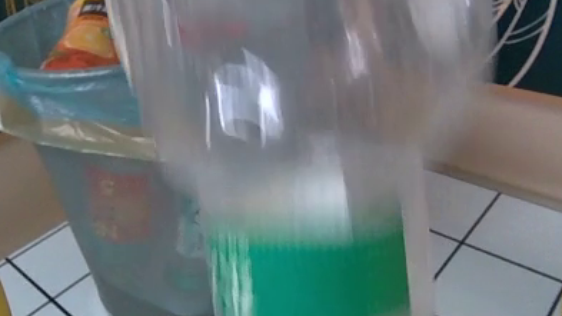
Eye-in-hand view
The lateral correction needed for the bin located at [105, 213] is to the left.
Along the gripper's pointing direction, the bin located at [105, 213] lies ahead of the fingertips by 281 millimeters.
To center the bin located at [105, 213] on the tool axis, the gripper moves 130 millimeters left and 209 millimeters down.
